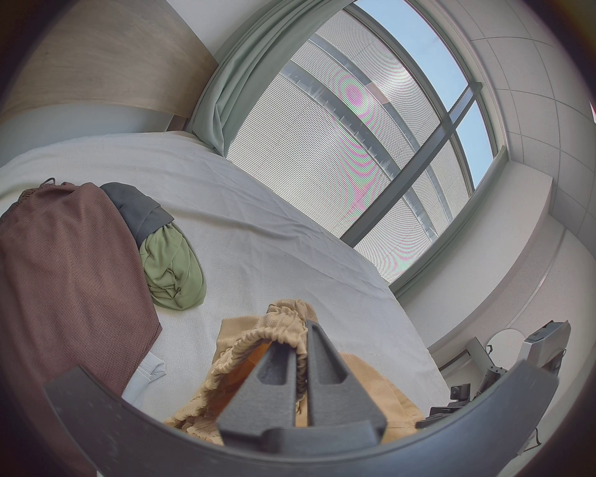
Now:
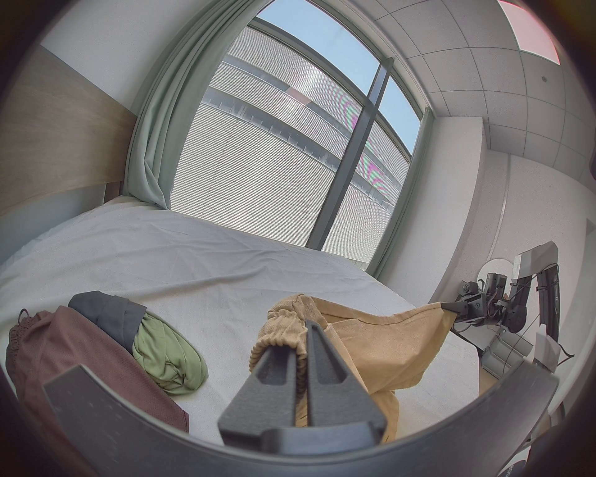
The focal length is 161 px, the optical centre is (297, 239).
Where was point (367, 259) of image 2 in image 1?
[394, 276]
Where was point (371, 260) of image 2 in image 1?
[397, 279]
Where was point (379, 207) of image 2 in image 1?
[423, 232]
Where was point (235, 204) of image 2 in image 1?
[286, 176]
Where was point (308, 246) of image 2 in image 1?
[342, 239]
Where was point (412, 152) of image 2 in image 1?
[476, 186]
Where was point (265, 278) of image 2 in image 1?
[292, 247]
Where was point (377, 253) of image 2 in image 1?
[405, 275]
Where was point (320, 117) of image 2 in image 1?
[394, 120]
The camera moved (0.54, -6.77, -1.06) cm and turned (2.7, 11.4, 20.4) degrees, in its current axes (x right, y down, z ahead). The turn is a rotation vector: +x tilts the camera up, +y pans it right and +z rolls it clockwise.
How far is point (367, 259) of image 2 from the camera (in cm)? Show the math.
Same point in image 1: (394, 276)
Lens distortion: too large to triangulate
Depth ~ 202.9 cm
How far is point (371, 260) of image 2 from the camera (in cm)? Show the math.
Same point in image 1: (397, 279)
Lens distortion: too large to triangulate
Depth ~ 196.7 cm
